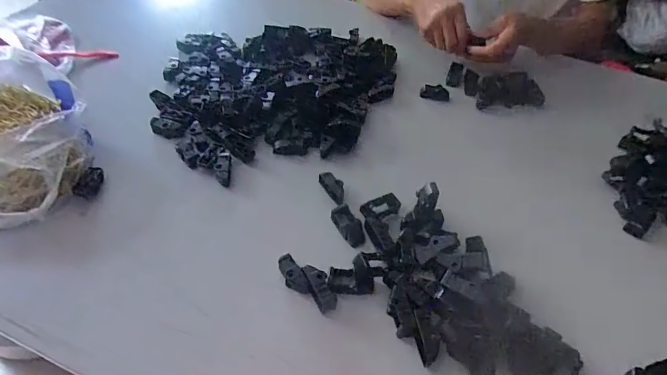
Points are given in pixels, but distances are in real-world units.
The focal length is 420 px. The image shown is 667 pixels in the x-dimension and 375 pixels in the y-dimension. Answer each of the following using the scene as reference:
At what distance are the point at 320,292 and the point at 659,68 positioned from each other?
1.586 metres

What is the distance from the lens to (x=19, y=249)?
0.433 meters

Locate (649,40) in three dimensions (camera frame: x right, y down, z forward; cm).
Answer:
(106.4, -49.4, 141.8)

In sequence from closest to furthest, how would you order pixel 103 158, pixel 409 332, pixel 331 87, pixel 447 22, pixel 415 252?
1. pixel 409 332
2. pixel 415 252
3. pixel 103 158
4. pixel 331 87
5. pixel 447 22

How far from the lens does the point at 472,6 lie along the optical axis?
793 millimetres

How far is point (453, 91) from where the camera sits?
2.220 ft

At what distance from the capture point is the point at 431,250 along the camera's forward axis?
0.444 metres

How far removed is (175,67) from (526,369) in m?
0.603

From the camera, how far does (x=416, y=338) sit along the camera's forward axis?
404 mm

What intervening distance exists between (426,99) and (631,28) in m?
1.259

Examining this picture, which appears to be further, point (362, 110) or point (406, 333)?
point (362, 110)

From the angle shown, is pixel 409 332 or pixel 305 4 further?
pixel 305 4

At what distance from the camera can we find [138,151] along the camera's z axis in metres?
0.532

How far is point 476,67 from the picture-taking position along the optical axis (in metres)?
0.702

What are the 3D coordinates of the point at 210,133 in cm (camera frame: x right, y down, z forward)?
(-16.3, -7.1, 55.8)

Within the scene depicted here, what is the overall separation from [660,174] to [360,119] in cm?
40.6

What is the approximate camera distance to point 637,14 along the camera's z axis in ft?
4.762

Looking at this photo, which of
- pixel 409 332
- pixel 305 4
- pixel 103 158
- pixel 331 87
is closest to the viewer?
pixel 409 332

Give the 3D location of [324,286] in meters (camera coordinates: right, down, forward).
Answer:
(-0.010, 0.100, 0.424)

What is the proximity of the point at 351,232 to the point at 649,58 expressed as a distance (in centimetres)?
151.2

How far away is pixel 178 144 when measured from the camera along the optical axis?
54.7 centimetres

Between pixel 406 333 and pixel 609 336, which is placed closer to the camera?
pixel 406 333

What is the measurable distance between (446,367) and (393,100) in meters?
0.397
